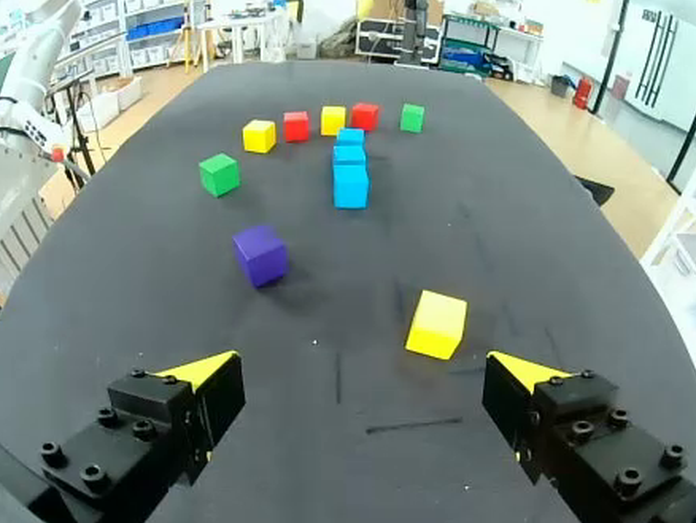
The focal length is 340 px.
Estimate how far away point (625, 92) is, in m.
3.138
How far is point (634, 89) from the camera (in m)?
2.968
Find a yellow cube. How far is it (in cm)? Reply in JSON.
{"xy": [434, 321], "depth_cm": 19.5}
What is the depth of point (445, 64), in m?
3.602
